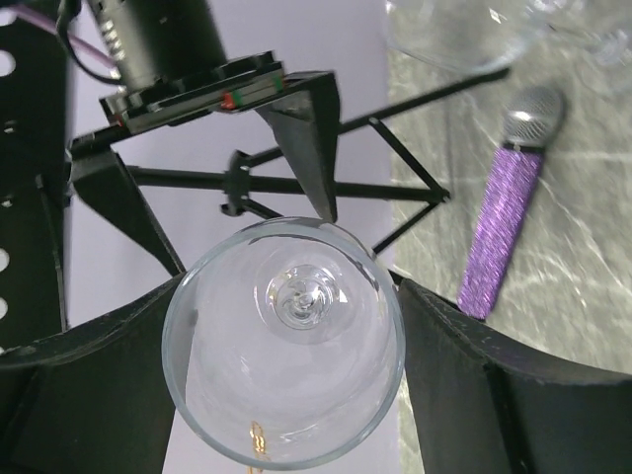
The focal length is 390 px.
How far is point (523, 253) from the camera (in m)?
0.40
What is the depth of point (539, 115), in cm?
34.4
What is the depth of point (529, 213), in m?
0.39
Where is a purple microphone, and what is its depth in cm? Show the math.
Location: (534, 118)
Opposite edges: (485, 192), (527, 208)
Size in the image = √((527 − 485)² + (208 − 192)²) = 45 px
Physical size ≈ 4.3 cm
Depth = focal length × physical size / size in the image = 390 × 4.3 / 45 = 37.3 cm
